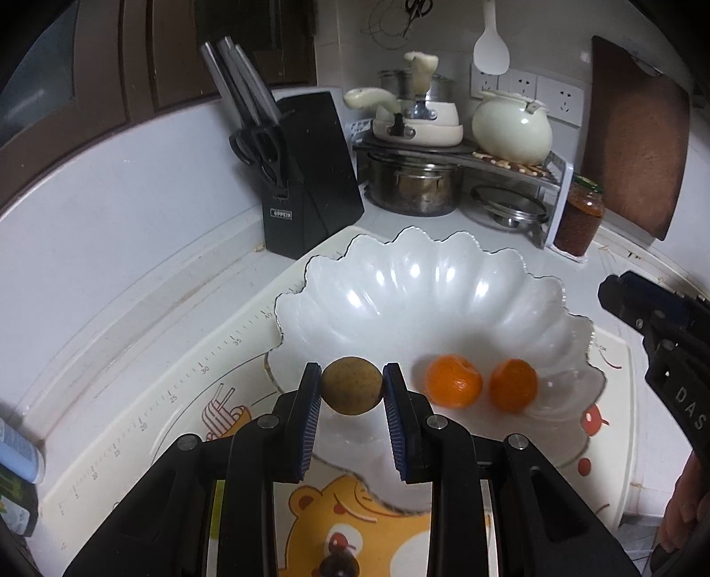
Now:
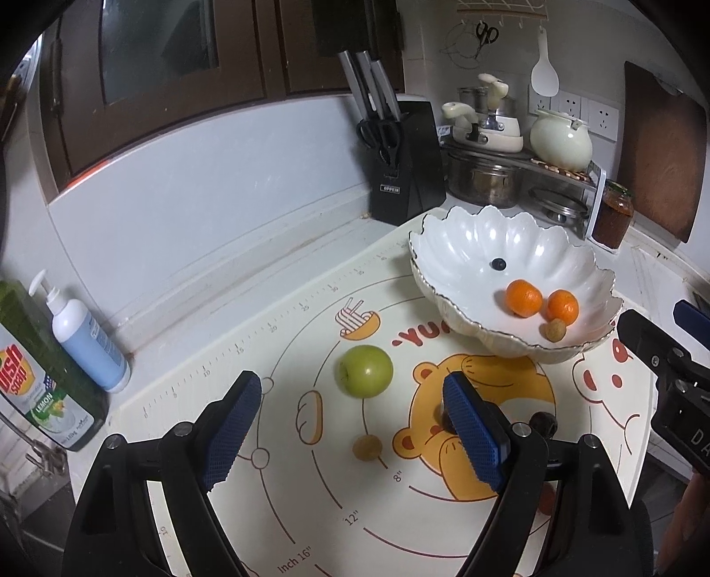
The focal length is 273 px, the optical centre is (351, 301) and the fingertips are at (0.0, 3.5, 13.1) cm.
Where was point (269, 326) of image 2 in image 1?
[140, 422]
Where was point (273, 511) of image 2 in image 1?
out of view
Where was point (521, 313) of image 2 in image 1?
[448, 407]
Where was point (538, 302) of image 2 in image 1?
[474, 390]
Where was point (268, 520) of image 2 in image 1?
out of view
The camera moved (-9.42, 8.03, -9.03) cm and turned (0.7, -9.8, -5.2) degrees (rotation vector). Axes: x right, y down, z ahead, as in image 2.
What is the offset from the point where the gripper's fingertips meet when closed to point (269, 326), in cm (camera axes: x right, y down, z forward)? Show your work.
Same point in image 1: (140, 422)
Lens distortion: too large to triangulate
Estimated depth ≈ 32.8 cm
Right of the camera ≈ -10.2 cm
Down from the camera ≈ 3.0 cm
Offset = (right, down, depth) − fingertips = (-10.2, 3.0, 32.8) − (0.0, 3.5, 13.1) = (-10.2, -0.5, 19.7) cm
If I closed now, would that point be between the fingertips? no
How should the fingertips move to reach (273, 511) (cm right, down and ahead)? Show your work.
Same point in image 1: out of view, so can't triangulate
Estimated depth ≈ 16.5 cm
Right of the camera ≈ -6.3 cm
Down from the camera ≈ 16.9 cm
Offset = (right, down, depth) − fingertips = (-6.3, 16.9, 16.5) − (0.0, 3.5, 13.1) = (-6.3, 13.4, 3.4) cm
If I closed now, would that point be between the fingertips? no
